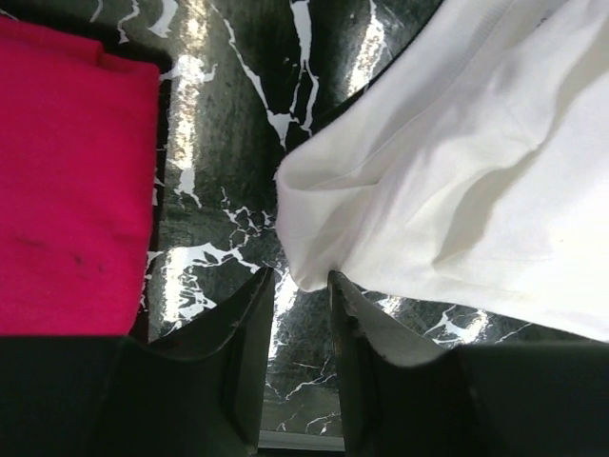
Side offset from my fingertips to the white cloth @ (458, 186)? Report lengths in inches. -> Right 2 inches.
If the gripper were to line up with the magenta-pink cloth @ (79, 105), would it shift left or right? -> Left.
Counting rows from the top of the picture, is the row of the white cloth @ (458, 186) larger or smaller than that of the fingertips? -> Smaller.
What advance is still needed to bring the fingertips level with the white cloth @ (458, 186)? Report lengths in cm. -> Around 2 centimeters.
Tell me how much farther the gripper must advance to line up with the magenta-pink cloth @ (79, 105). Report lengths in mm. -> Around 12 millimeters.
